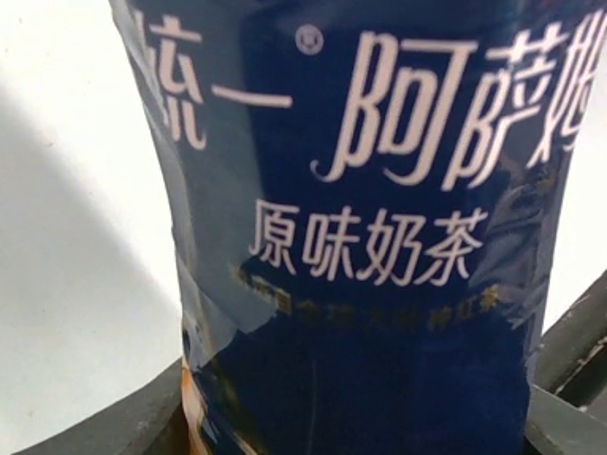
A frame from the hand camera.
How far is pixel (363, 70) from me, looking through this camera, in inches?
Roughly 2.2 inches
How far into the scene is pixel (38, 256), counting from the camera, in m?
Roughly 0.208 metres
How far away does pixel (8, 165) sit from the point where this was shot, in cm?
Roughly 21.1 centimetres
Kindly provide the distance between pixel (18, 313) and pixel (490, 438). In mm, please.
Roughly 173 millimetres
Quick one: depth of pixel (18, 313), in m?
Roughly 0.203 metres
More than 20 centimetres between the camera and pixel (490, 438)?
No
